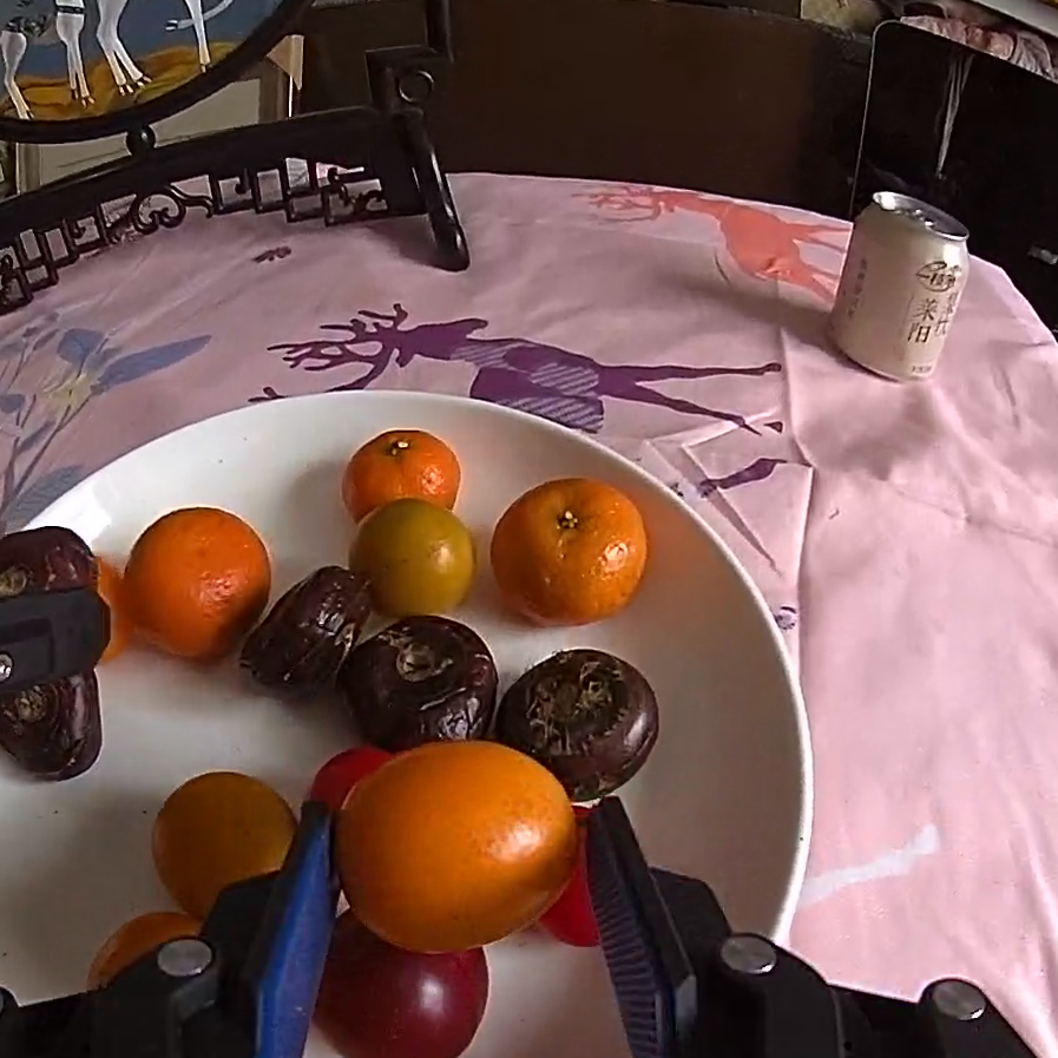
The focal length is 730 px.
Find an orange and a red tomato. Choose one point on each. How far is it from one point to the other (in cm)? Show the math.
Orange: pixel (455, 842), depth ≈ 10.5 cm
Red tomato: pixel (573, 933), depth ≈ 15.0 cm
Gap across the image ≈ 4.3 cm
Depth gap = 15.0 − 10.5 = 4.5 cm
Total distance = √(gap across the image² + depth gap²) = √(4.3² + 4.5²) = 6.2 cm
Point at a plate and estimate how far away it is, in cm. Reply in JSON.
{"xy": [10, 885], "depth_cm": 16.6}
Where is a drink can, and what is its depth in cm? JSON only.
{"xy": [907, 262], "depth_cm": 26.4}
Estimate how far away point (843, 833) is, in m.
0.18
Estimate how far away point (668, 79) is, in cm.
75.7
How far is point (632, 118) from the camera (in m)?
0.82
